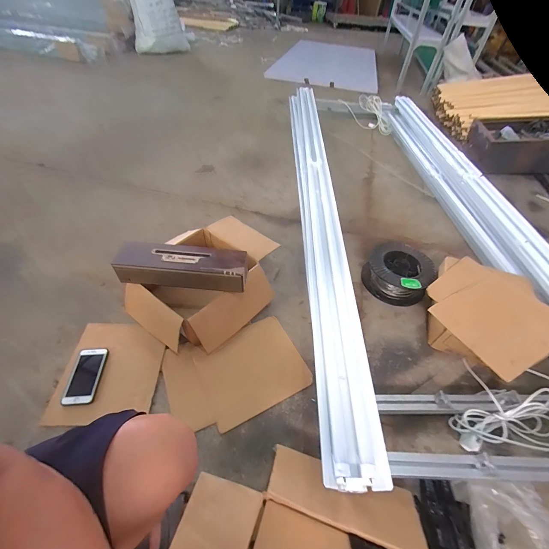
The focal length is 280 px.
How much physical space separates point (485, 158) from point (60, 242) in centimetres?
261.2

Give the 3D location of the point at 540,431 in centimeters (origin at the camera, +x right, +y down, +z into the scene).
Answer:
(71.2, 42.2, 74.7)

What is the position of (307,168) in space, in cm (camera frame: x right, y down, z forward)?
(15.5, -50.3, 132.2)

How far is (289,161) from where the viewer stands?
1664 millimetres

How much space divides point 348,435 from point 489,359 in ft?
1.61

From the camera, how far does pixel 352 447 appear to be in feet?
1.79

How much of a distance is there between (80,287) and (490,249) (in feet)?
5.44

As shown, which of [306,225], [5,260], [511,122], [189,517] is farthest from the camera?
[511,122]

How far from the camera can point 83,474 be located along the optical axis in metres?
0.30

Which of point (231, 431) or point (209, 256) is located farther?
point (209, 256)

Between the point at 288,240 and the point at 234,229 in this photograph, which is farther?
the point at 288,240

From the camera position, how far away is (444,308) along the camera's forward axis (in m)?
0.88

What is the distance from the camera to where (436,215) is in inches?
57.35

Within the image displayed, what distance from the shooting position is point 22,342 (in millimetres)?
912

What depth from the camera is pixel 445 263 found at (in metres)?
1.00

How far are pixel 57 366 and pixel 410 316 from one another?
115.9 cm

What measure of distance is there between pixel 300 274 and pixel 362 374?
50.6cm

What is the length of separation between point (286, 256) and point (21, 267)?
1124 millimetres

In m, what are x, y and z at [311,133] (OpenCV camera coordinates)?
(0.209, -0.793, 1.571)

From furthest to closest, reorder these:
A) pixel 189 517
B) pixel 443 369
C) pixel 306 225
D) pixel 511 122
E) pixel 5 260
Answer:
pixel 511 122, pixel 5 260, pixel 306 225, pixel 443 369, pixel 189 517

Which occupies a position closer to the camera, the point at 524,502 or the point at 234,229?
the point at 524,502

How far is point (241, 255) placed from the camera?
82.5 cm

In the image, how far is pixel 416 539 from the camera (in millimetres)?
511
